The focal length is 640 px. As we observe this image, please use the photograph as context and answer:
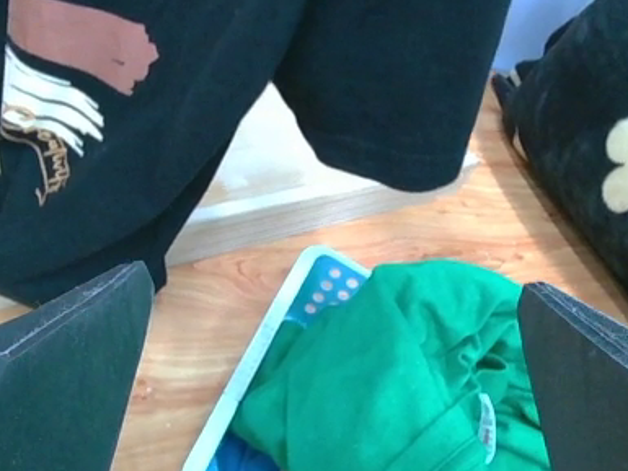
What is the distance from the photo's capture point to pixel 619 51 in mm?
651

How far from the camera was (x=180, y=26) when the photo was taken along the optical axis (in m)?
0.310

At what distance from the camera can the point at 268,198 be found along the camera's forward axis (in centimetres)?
52.2

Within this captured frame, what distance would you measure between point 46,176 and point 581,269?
585 millimetres

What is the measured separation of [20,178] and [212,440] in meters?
0.189

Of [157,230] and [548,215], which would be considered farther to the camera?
[548,215]

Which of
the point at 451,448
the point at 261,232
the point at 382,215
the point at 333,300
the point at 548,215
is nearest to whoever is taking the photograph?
the point at 451,448

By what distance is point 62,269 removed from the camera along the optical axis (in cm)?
36.4

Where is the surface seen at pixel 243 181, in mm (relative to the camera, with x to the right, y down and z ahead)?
(-65, -50, 591)

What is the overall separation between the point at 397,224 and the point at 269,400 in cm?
32.6

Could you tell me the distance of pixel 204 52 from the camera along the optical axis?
0.298 metres

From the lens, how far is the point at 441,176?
0.301 metres

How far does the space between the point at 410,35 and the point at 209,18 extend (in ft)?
0.307

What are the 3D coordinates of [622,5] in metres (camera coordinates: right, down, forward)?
(0.333, -0.249, 0.664)

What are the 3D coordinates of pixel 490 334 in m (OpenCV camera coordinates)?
(0.098, 0.055, 0.354)

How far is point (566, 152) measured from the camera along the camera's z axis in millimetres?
701

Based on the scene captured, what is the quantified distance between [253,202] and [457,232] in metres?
0.261

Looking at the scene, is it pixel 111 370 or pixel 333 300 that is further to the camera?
pixel 333 300

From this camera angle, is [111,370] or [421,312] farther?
[421,312]

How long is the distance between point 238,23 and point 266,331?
200 millimetres

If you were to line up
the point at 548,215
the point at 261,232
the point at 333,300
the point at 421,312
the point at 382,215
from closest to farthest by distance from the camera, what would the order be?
the point at 421,312
the point at 333,300
the point at 261,232
the point at 382,215
the point at 548,215

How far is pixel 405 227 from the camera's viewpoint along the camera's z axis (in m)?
0.647

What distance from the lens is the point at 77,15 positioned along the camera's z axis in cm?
33.6
